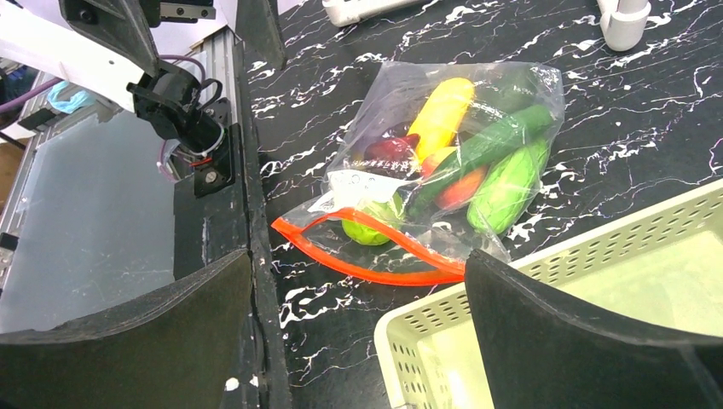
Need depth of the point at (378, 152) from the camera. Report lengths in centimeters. approx. 37.5 cm
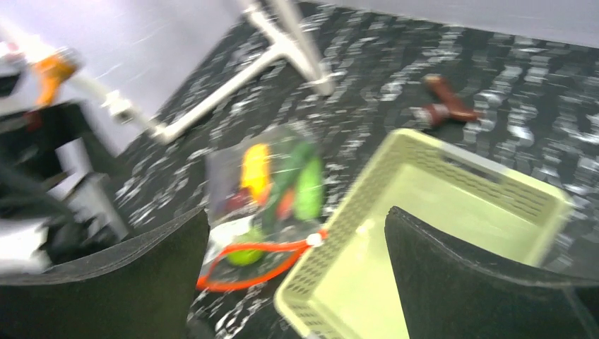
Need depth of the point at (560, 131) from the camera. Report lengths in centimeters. approx. 42.2 cm
